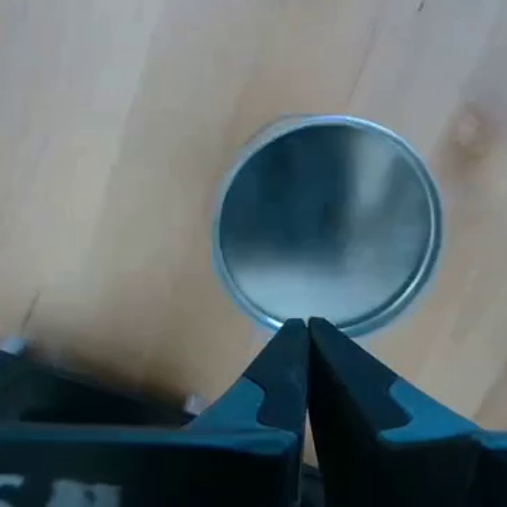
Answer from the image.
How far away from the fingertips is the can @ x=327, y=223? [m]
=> 0.043 m
